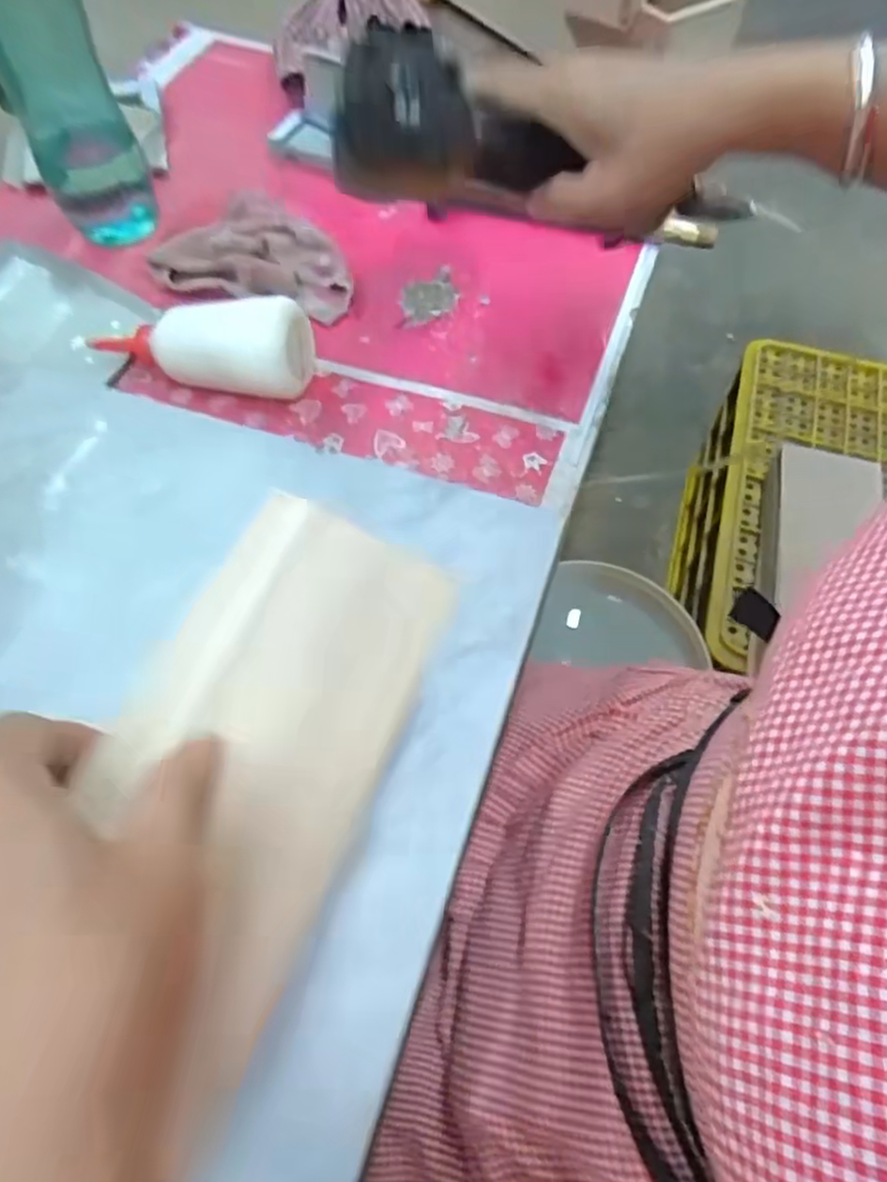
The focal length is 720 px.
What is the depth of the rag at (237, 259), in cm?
57.9
